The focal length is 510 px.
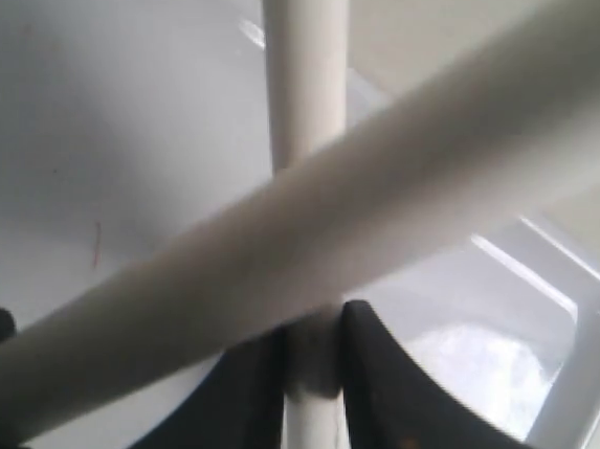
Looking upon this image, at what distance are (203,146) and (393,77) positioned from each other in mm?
62

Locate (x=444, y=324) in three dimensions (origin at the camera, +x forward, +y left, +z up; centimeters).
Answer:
(17.4, -4.8, -3.3)

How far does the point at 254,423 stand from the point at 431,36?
13.2 cm

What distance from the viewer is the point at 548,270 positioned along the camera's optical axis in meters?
0.185

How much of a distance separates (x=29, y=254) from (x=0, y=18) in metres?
0.055

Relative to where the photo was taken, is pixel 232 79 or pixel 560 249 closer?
pixel 232 79

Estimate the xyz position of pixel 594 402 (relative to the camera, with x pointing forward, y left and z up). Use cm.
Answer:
(20.5, -11.4, -6.9)

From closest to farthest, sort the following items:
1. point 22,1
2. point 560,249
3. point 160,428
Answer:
point 160,428 → point 22,1 → point 560,249

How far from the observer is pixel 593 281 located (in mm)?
195

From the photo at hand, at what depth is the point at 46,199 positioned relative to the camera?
12.5cm

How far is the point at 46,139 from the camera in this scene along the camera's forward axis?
12.3cm

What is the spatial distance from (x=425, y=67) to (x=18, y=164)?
0.387 ft

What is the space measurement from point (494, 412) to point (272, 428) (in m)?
0.125

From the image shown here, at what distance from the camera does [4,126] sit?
0.394 feet

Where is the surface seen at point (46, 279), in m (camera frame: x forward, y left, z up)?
(0.128, 0.062, -0.013)

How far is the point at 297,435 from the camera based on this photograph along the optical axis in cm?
11.0

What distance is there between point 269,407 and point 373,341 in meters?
0.023

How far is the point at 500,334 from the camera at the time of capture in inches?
7.22

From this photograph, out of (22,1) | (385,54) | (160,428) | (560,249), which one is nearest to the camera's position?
(160,428)

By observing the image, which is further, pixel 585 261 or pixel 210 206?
pixel 585 261

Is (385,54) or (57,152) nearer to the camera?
(57,152)

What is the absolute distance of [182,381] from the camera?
145mm

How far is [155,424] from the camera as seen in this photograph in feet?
0.473
